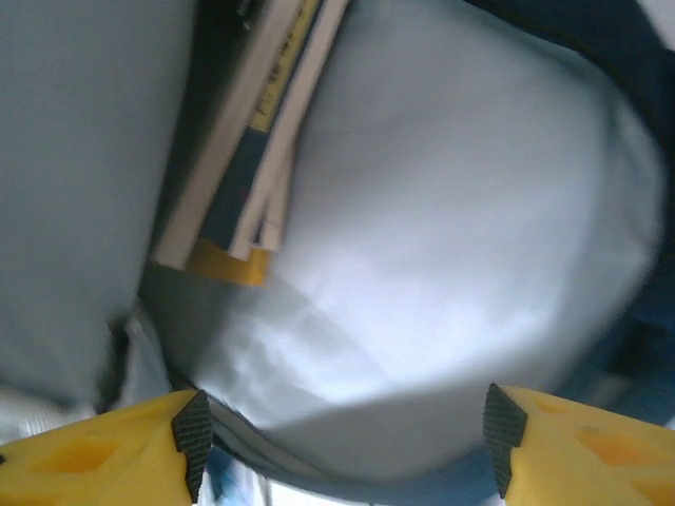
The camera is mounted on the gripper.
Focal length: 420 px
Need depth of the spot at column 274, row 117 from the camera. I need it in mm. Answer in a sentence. The camera sees the spot at column 274, row 117 at a depth of 222 millimetres.
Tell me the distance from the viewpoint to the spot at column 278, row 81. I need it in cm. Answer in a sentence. From where the picture was taken, the spot at column 278, row 81 is about 22.2 centimetres away.
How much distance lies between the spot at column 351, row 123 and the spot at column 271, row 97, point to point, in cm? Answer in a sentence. The spot at column 351, row 123 and the spot at column 271, row 97 sit about 4.6 centimetres from each other.
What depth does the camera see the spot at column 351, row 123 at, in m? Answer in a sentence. The z-distance from the camera to the spot at column 351, row 123 is 0.219 metres.
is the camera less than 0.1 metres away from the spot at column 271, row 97 No.
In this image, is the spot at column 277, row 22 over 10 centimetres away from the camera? Yes.
